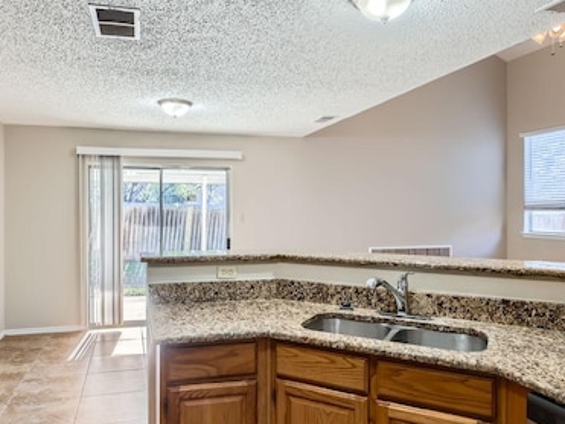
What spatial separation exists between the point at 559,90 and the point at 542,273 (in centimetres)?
505

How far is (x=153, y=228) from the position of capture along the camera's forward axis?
5.18m

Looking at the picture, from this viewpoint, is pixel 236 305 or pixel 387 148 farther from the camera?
pixel 387 148

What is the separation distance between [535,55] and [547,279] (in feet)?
18.1

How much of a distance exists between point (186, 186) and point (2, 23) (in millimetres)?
3332

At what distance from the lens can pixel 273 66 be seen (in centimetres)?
296

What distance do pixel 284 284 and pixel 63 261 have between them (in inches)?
138

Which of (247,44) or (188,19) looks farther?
(247,44)

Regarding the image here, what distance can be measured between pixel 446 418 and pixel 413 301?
0.70m

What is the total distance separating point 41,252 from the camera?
4687 mm

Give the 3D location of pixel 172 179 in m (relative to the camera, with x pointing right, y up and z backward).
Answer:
(-1.45, 0.43, -5.28)

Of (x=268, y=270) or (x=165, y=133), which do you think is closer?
(x=268, y=270)

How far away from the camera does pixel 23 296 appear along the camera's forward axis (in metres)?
4.61

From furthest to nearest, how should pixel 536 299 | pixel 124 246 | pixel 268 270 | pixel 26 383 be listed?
pixel 124 246 > pixel 26 383 > pixel 268 270 > pixel 536 299

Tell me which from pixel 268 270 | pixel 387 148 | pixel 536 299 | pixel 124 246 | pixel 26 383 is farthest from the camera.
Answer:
pixel 387 148

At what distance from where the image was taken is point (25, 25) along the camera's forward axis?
211cm

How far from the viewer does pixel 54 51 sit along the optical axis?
8.12ft

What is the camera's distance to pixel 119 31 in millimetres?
2240

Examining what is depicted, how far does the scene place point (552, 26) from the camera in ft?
8.40

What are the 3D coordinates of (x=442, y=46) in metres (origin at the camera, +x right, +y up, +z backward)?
(0.99, 1.04, -2.70)

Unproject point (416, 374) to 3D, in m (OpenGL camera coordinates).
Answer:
(0.49, -0.60, -1.61)

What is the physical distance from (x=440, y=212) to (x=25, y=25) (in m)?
5.79

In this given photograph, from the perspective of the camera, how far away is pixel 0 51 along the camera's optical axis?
246 cm
